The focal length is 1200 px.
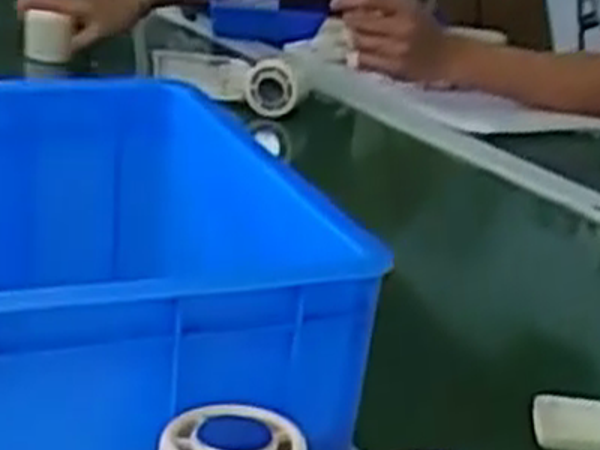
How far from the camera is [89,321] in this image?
0.431 m

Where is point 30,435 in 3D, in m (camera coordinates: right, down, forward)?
(-0.101, 0.079, 0.450)

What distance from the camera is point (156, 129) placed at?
64.0 cm

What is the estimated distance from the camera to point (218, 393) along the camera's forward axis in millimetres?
475

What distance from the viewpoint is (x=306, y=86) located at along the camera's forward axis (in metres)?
1.275

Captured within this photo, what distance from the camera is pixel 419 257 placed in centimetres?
151.0

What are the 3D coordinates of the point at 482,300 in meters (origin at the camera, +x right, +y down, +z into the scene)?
(0.227, 0.094, 1.489)

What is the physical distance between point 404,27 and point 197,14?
1.345ft

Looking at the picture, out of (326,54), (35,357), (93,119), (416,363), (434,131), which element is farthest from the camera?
(416,363)

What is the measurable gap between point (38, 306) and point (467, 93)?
902 millimetres

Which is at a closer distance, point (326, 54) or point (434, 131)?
point (434, 131)

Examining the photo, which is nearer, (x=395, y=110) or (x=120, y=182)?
(x=120, y=182)

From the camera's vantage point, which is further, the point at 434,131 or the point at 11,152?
the point at 434,131

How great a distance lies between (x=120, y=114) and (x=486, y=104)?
702mm

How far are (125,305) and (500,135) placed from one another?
83.4 cm

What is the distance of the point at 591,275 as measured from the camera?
53.39 inches

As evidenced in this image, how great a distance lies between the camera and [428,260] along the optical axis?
1.503m

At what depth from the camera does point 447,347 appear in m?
1.559

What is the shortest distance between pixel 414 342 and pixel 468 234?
22.5 cm

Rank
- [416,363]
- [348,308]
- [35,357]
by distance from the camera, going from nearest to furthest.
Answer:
1. [35,357]
2. [348,308]
3. [416,363]

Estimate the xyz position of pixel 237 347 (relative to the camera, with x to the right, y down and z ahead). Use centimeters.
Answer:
(-2.4, 4.8, 46.7)

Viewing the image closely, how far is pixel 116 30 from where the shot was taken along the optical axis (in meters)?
1.351

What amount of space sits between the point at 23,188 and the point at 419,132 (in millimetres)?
673
